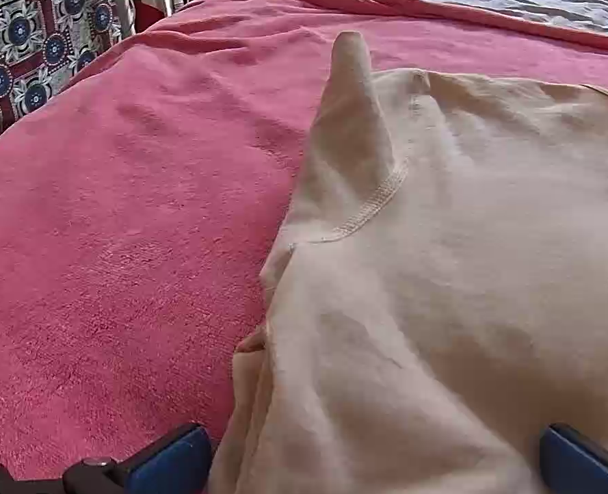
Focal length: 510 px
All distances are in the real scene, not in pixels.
Straight-line distance, point (462, 486) to point (39, 365): 14.7 centimeters.
The scene depth at point (238, 156) is 25.2 centimeters.
Relative to point (429, 291), point (209, 11) is further back by 29.1 centimeters.
Comparing point (462, 486) with point (19, 58), the object at greater depth is point (19, 58).
